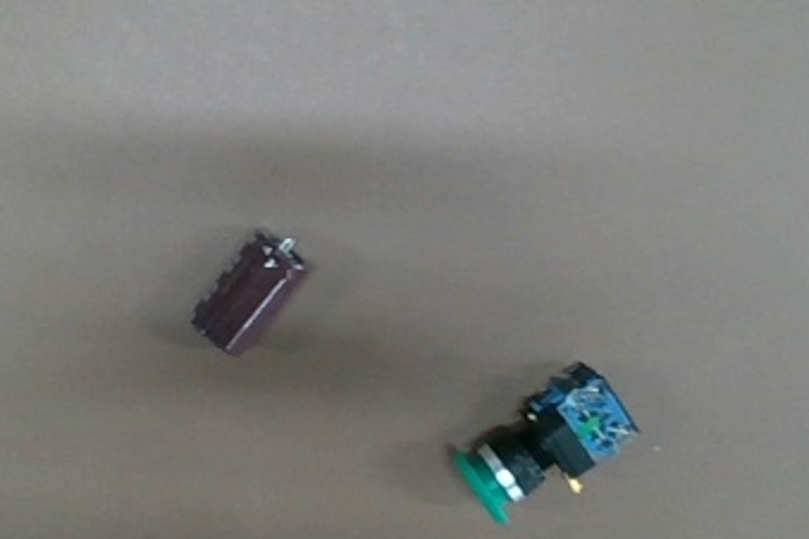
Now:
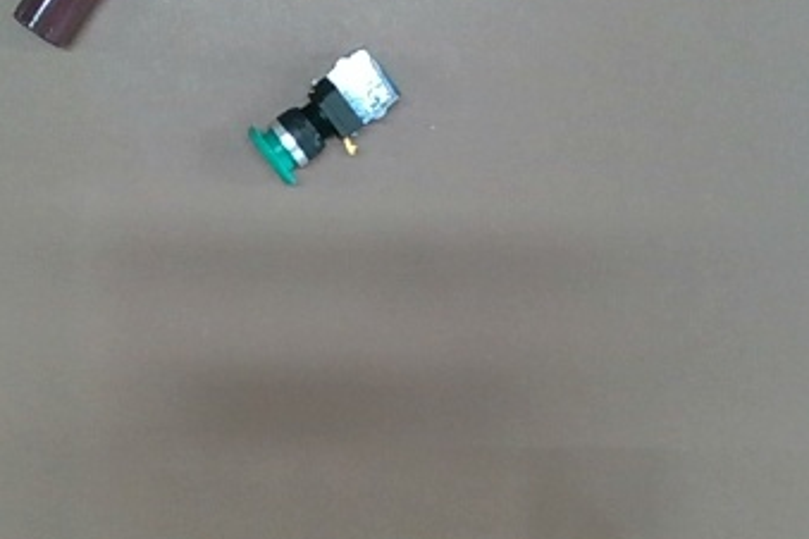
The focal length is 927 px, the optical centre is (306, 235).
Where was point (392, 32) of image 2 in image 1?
[617, 345]
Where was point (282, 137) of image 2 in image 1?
[498, 471]
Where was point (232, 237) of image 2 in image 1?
out of view
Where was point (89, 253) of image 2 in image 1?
out of view
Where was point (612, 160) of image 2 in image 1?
out of view
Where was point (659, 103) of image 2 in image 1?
out of view
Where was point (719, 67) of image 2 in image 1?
out of view
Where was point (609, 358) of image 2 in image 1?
out of view
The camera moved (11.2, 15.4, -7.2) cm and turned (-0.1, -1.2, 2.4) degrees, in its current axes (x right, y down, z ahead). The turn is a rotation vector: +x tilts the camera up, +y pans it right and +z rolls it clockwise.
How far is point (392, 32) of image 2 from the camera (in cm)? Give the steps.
Same point in image 1: (617, 345)
Lens distortion: small
Corrected for the turn = (617, 345) rotated by (0.1, 1.2, -2.4) degrees = (643, 331)
Parallax in y = 331 - 32 = 299 px
Pixels from centre = 331 - 235 = 96 px
Depth = (focal length * move down - pixels from centre * move ahead) / parallax = (927 * 15.4 - 96 * (-7.2)) / 299 = (14275.8 - (-691.2)) / 299 = 14967 / 299 = 50.1 cm
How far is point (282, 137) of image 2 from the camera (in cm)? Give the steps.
Same point in image 1: (498, 471)
Lens distortion: small
Corrected for the turn = (498, 471) rotated by (0.1, 1.2, -2.4) degrees = (528, 462)
Parallax in y = 462 - 137 = 325 px
Pixels from centre = 462 - 235 = 227 px
Depth = (focal length * move down - pixels from centre * move ahead) / parallax = (927 * 15.4 - 227 * (-7.2)) / 325 = (14275.8 - (-1634.4)) / 325 = 15910.2 / 325 = 49.0 cm
